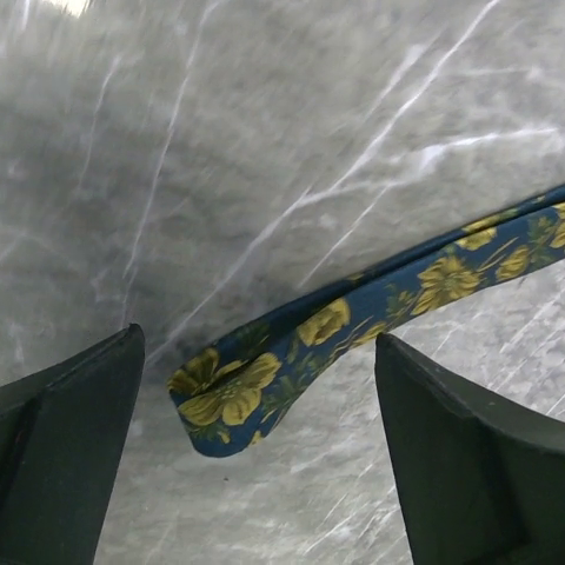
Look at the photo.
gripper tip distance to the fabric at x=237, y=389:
2.7 centimetres.
